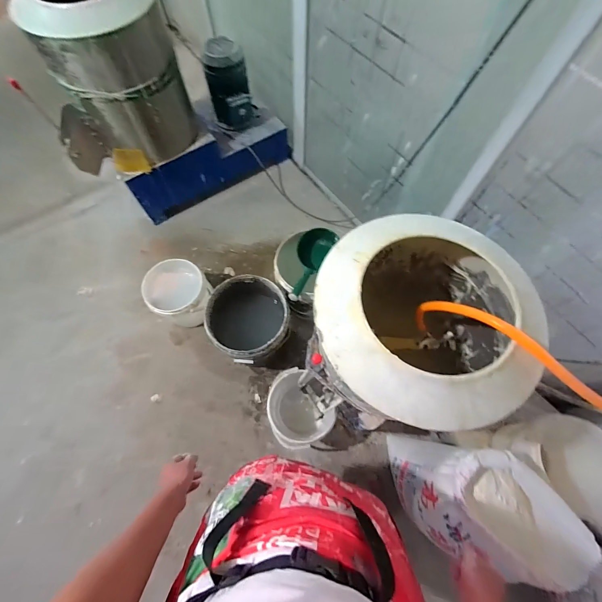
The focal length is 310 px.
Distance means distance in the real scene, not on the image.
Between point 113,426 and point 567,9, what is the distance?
186.6 cm

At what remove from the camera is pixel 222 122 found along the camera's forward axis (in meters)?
1.613

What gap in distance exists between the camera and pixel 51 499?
1204mm

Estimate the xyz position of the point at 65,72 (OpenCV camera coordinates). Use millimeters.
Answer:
(-775, -751, 1005)

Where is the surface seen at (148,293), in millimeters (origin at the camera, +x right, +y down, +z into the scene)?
(-625, -31, 1254)

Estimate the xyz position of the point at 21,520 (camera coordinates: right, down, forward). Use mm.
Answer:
(-1078, 848, 1180)

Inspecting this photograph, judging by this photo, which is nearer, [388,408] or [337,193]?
[388,408]

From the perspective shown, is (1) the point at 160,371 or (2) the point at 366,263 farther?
(1) the point at 160,371

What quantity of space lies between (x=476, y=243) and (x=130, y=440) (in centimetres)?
146.8

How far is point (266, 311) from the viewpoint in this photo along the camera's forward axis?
125.9 centimetres

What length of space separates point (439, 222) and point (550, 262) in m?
0.551

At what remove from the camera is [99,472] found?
1.256 meters

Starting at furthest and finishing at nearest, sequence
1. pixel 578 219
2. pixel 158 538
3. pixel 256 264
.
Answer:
pixel 256 264
pixel 578 219
pixel 158 538

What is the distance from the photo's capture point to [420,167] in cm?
110.5

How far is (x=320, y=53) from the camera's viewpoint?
1.220 m

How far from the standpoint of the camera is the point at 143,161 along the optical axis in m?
1.348

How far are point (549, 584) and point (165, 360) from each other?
1.425 m

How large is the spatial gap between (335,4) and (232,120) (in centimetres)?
75.6

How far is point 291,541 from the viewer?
37.0 cm

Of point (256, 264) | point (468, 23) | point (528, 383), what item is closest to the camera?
point (528, 383)

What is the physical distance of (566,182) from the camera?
83.7 cm

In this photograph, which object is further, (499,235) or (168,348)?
(168,348)

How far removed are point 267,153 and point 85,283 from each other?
1171 mm
